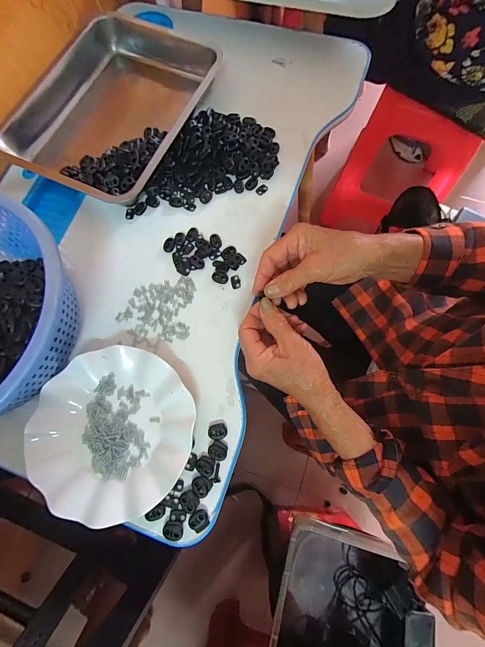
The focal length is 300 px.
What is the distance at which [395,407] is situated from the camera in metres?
0.380

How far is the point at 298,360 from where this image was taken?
0.296 metres

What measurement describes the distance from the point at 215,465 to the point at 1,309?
0.313m

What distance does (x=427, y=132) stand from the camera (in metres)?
0.785

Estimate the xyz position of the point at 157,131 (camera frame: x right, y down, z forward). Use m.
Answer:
(-0.134, -0.302, 0.464)

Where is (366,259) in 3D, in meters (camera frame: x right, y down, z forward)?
(0.125, -0.064, 0.298)

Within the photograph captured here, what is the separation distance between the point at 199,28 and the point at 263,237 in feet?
1.454

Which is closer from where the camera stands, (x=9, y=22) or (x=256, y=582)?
(x=9, y=22)

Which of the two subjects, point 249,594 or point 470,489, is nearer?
point 470,489

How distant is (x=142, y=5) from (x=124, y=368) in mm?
680

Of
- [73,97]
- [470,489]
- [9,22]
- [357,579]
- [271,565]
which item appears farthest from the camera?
[271,565]

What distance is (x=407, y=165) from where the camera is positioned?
1.265 m

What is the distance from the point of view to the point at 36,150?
1.481 feet

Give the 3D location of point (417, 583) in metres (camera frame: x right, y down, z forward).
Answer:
(0.167, 0.248, 0.281)

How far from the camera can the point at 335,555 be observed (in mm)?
577

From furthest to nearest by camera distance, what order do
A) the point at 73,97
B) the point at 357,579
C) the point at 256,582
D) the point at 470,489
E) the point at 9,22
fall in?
1. the point at 256,582
2. the point at 357,579
3. the point at 73,97
4. the point at 9,22
5. the point at 470,489

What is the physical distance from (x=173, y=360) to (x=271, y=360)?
134mm

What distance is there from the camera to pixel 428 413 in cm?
31.6

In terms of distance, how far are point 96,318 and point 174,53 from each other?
46.3 cm

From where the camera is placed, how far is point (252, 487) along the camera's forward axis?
898mm

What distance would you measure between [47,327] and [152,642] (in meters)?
1.005

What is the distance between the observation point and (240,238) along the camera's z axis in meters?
0.411

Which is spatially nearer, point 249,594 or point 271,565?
point 271,565
